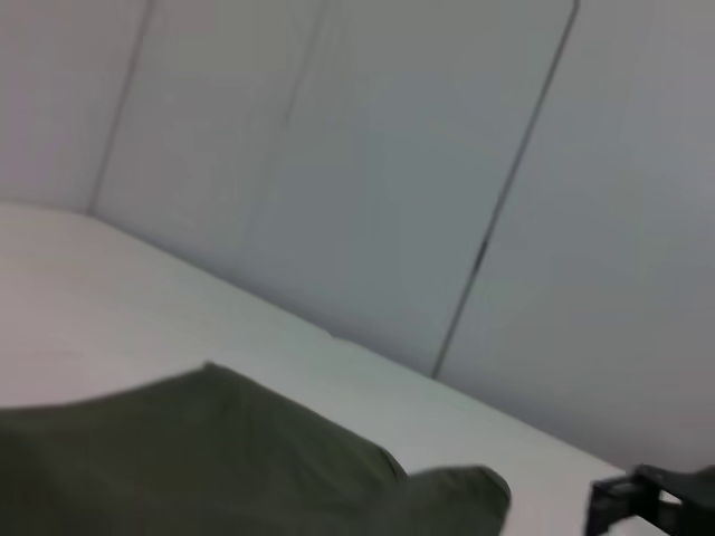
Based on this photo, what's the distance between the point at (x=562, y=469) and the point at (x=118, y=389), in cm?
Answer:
Roughly 45.3 cm.
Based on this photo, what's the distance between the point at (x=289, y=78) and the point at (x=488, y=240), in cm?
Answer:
Roughly 41.0 cm.
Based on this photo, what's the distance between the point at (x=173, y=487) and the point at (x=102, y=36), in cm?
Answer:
Roughly 98.5 cm.
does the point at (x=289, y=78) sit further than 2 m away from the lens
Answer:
no
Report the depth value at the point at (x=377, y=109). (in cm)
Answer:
I'd say 99.0 cm.
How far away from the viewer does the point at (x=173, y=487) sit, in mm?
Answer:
Approximately 339 mm.
